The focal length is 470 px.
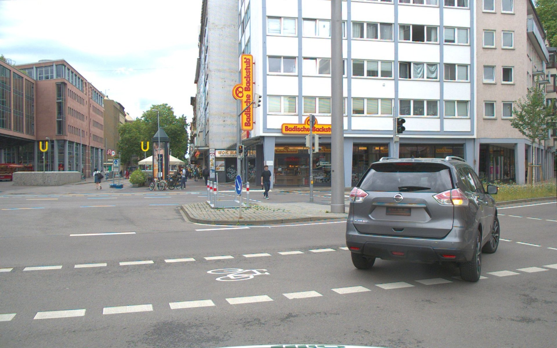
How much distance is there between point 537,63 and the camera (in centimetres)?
4929

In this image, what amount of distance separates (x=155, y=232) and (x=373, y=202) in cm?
713

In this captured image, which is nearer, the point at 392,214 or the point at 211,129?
the point at 392,214

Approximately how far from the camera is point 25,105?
79244 millimetres

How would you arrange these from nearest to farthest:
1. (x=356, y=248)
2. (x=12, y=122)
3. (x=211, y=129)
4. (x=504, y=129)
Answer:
(x=356, y=248) → (x=504, y=129) → (x=211, y=129) → (x=12, y=122)

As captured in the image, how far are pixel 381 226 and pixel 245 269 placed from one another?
2.23 meters

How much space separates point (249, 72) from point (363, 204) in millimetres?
31436

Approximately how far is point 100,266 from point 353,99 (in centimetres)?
3073

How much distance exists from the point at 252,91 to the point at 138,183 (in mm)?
15314

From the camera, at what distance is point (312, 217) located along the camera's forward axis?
14.6m

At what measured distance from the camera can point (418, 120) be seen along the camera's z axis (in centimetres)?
3715

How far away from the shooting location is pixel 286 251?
29.0 feet

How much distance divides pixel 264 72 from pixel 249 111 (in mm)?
3475

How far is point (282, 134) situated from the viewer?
3496cm

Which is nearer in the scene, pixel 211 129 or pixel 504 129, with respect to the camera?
pixel 504 129

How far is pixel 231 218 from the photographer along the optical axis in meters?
14.4

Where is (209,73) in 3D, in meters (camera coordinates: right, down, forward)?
(-7.61, -9.58, 48.04)

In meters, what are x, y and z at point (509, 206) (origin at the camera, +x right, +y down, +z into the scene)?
(8.72, 1.30, 18.07)

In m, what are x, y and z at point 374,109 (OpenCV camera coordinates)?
(7.17, -4.57, 36.60)

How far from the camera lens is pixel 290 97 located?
1389 inches

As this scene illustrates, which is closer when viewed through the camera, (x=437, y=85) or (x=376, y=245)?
(x=376, y=245)

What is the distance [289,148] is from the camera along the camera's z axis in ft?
128

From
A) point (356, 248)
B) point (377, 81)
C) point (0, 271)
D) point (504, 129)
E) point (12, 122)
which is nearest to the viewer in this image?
point (356, 248)
